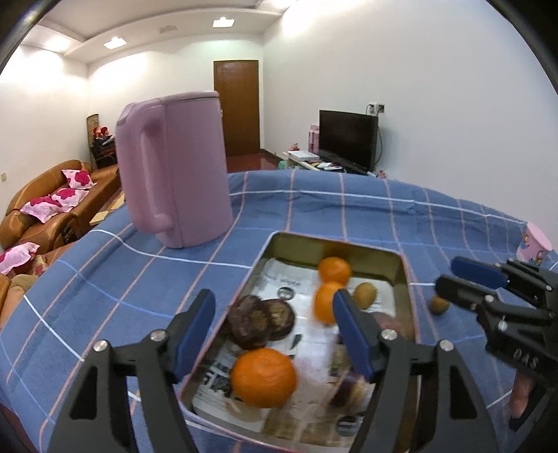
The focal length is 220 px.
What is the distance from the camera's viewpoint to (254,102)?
12.036 feet

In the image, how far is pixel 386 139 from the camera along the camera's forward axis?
53.35 inches

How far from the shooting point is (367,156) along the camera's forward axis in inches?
56.80

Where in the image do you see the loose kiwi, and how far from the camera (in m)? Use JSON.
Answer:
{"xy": [439, 305], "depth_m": 0.176}

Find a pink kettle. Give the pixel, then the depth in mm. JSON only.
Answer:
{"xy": [174, 167], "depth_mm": 236}

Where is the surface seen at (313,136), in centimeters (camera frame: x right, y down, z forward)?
(44.4, -112.7, 214.6)

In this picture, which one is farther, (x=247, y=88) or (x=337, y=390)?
(x=247, y=88)

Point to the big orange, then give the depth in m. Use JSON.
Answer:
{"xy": [263, 378], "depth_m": 0.114}

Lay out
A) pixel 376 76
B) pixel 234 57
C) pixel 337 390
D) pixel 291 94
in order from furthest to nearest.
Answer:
pixel 234 57
pixel 291 94
pixel 376 76
pixel 337 390

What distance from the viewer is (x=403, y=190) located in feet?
1.121

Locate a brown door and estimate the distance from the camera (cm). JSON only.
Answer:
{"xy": [237, 108], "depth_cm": 361.5}

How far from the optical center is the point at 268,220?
0.352 metres

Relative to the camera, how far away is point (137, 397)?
0.112 metres

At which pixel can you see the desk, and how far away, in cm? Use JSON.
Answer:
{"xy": [314, 209], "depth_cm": 35.7}

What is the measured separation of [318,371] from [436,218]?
13.85 inches

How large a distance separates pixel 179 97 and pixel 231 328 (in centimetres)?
25.1

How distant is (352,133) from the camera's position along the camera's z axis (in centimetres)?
151.9

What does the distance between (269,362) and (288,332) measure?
51mm

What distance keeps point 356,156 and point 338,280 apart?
1.656m

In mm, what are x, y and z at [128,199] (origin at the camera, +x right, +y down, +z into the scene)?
(-158, -43, 192)

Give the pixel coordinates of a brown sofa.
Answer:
(45, 209)

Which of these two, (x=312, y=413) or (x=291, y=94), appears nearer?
(x=312, y=413)

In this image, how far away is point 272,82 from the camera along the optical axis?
3.090 m
